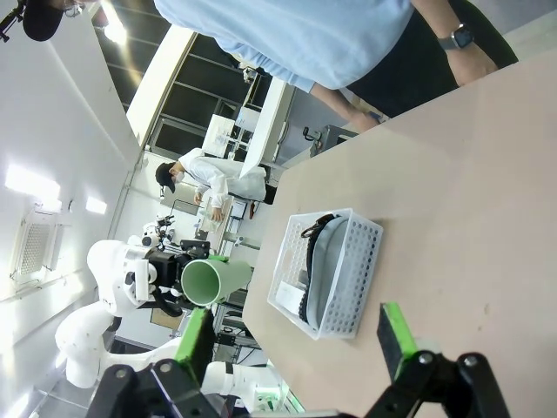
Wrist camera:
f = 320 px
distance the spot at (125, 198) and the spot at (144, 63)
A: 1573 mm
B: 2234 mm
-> B: 2234 mm
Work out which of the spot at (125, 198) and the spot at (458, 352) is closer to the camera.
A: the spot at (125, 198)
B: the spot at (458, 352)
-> B: the spot at (458, 352)
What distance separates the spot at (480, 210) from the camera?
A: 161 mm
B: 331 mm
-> B: 331 mm
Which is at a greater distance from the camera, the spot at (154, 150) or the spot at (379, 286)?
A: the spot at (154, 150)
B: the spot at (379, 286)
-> A: the spot at (154, 150)
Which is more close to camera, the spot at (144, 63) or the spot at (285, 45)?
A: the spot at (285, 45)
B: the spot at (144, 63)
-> A: the spot at (285, 45)
